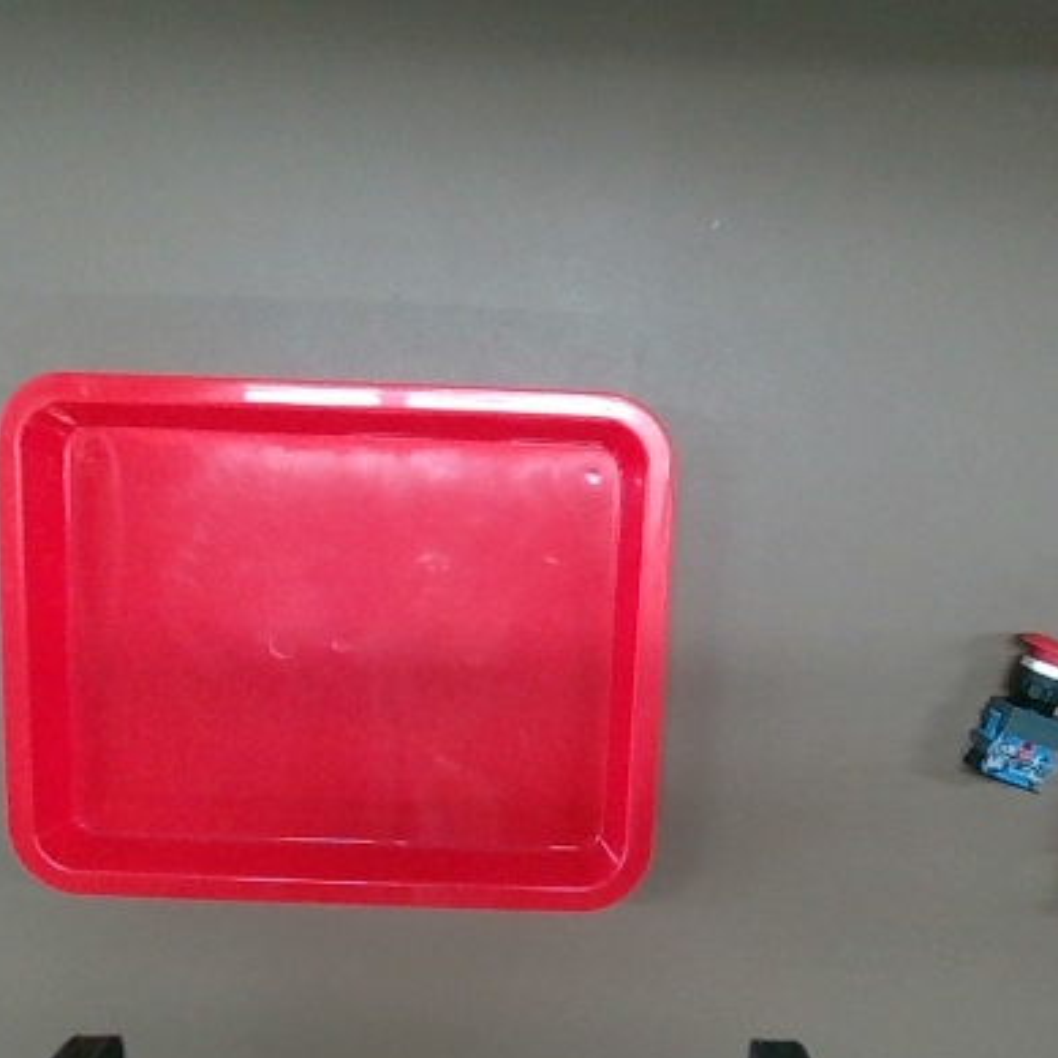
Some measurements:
To hold on to the red cap seen at (x=1045, y=645) with a single half-width crop, which side should I cut away, right or left?
left

To find the red tray seen at (x=338, y=632) in a copy of this photo rotated 180 degrees, should you look on the right or left?
right

